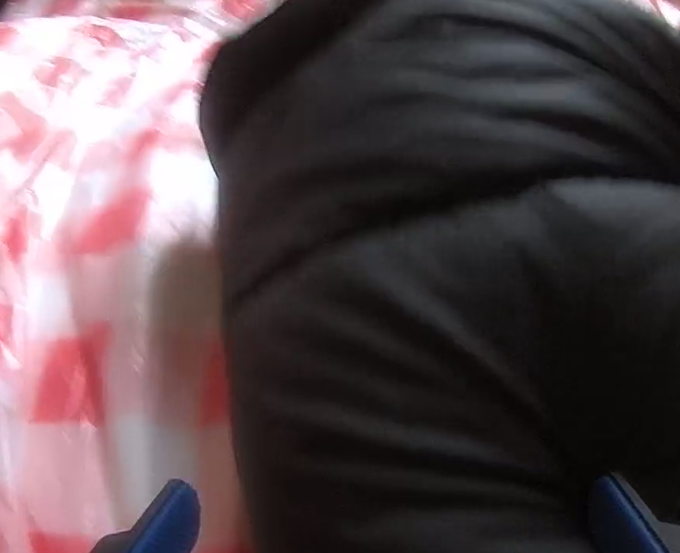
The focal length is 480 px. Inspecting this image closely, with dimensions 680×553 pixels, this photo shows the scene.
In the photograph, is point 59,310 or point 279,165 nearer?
point 279,165

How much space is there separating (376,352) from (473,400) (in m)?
0.026

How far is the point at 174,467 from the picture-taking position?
193 mm

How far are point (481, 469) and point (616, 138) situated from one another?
0.110m

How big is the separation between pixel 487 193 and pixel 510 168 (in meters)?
0.010

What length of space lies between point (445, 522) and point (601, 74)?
0.157 m

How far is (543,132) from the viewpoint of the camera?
0.131 metres

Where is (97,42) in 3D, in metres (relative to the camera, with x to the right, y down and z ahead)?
(-0.309, -0.305, 0.499)

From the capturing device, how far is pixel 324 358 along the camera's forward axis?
118mm

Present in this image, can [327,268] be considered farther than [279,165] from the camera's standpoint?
No

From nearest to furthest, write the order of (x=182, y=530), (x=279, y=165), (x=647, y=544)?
(x=647, y=544), (x=182, y=530), (x=279, y=165)

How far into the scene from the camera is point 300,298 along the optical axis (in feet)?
0.430

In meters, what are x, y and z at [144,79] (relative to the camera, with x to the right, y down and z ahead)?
(-0.219, -0.224, 0.473)

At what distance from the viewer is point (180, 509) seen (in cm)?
10.0

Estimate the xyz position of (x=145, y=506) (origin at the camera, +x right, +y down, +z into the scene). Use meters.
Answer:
(-0.088, 0.095, 0.179)

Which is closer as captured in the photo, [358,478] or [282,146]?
[358,478]

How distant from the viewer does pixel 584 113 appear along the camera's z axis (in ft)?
0.436

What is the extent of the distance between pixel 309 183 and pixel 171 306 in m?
0.137

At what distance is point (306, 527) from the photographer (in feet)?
0.341

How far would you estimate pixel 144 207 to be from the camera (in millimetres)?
315

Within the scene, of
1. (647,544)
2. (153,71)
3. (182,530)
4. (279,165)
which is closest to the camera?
(647,544)

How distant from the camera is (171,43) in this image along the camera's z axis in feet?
1.736
